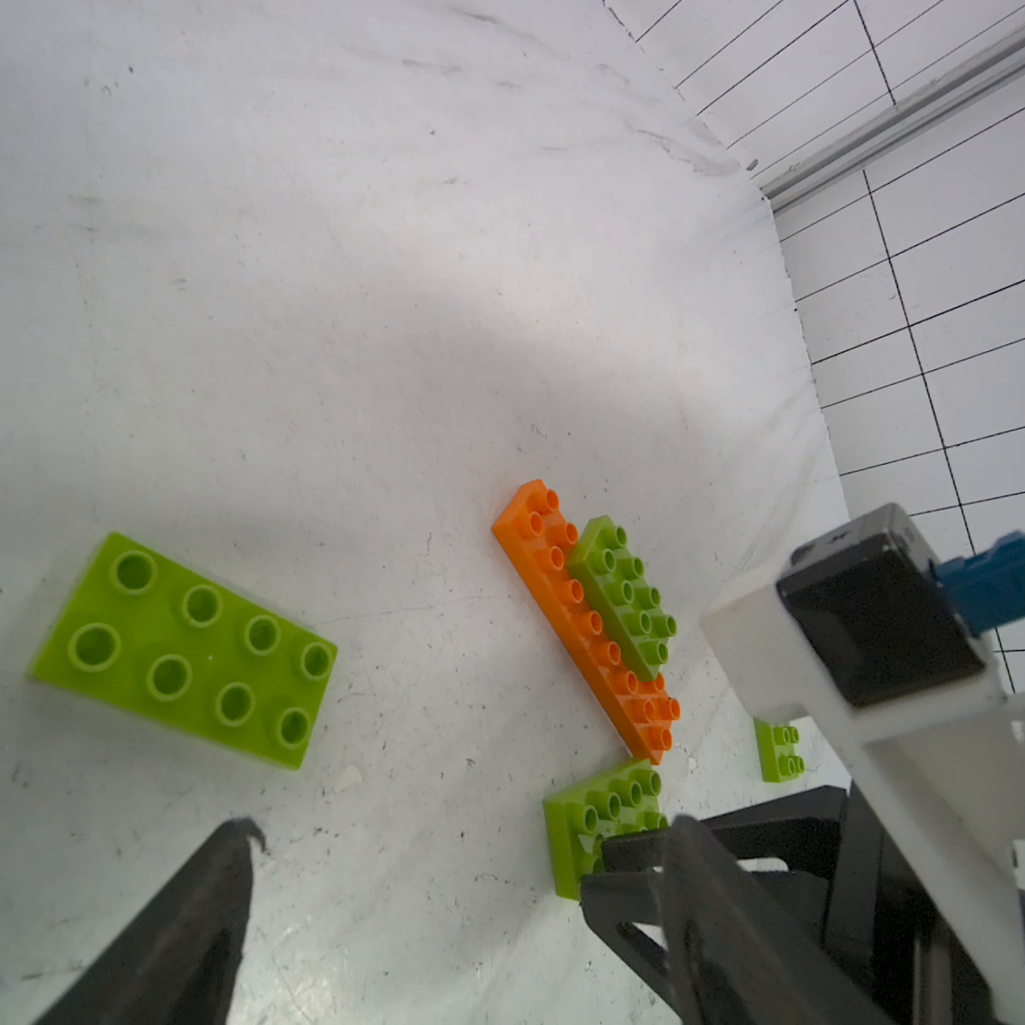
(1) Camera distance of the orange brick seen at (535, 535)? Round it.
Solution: 0.22 m.
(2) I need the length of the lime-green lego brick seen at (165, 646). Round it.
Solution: 0.06 m.
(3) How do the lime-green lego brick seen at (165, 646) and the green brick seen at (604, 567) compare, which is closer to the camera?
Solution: The lime-green lego brick.
